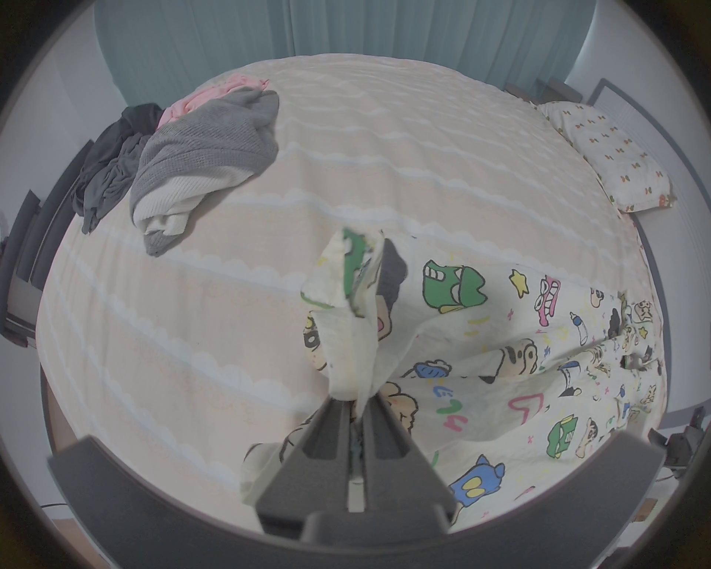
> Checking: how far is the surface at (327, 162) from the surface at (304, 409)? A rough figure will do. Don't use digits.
Two hundred twenty-four millimetres
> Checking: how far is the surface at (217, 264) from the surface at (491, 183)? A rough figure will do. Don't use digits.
Three hundred eight millimetres
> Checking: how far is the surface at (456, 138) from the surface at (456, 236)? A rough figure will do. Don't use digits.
One hundred ninety-nine millimetres
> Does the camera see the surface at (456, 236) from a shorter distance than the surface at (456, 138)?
Yes
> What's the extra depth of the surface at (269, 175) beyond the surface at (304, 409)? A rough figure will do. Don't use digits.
Seventy-five millimetres
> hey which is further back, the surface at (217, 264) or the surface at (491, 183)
The surface at (491, 183)
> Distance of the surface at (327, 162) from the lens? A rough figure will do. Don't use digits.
One hundred eighty-four millimetres
